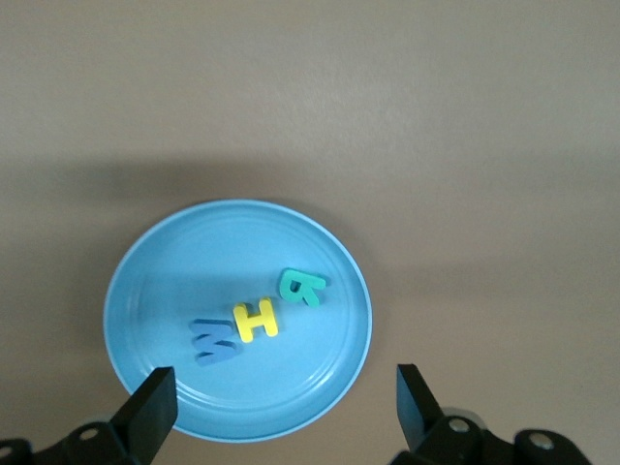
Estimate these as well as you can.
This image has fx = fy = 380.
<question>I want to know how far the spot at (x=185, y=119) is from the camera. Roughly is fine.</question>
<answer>27 centimetres</answer>
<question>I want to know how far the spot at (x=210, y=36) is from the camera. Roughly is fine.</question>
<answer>26 centimetres</answer>
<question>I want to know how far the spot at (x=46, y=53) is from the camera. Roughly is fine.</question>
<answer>25 centimetres</answer>
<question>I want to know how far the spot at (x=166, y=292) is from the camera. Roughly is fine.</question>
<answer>29 centimetres</answer>
